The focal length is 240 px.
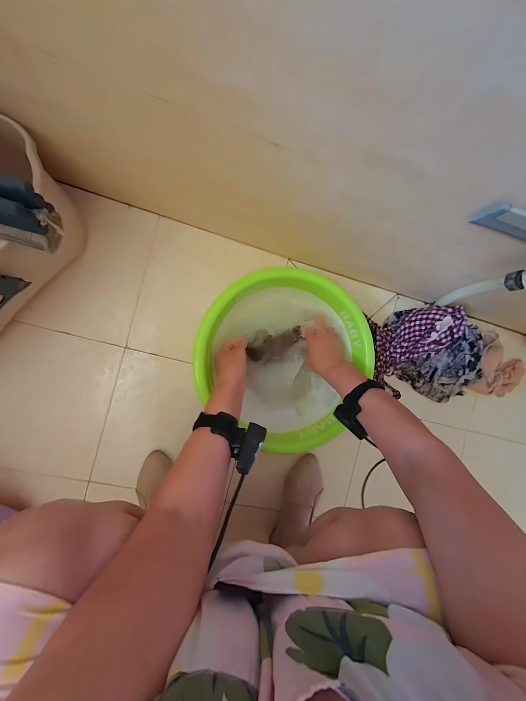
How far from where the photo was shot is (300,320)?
54.4 cm

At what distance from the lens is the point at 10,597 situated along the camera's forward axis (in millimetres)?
167

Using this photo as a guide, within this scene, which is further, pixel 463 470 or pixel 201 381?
pixel 201 381

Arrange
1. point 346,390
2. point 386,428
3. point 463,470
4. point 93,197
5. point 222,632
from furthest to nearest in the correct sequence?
point 93,197, point 346,390, point 386,428, point 463,470, point 222,632

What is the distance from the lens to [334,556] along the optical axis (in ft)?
0.799

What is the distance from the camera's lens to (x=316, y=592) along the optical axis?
219 millimetres

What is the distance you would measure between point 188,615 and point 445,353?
680mm

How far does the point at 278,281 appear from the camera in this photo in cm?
47.0

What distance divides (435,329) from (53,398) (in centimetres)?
84.0

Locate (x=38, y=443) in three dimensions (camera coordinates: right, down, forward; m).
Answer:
(-0.489, 0.203, 0.521)

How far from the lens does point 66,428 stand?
0.522 metres

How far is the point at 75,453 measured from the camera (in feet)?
1.716

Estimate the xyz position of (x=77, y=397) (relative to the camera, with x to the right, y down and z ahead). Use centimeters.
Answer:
(-39.9, 10.1, 51.5)

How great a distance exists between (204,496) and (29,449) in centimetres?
49.9

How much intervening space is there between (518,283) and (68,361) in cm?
81.5

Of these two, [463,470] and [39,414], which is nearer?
[463,470]

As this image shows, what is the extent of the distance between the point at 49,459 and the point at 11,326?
0.292 m

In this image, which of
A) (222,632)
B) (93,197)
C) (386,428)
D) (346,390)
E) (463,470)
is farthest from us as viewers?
(93,197)

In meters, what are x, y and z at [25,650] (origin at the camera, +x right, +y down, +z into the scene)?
(-0.165, 0.208, 0.166)

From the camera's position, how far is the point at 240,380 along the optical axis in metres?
0.411

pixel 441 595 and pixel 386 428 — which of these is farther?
pixel 386 428

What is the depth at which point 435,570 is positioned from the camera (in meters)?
0.210

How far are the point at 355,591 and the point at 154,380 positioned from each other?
488 mm
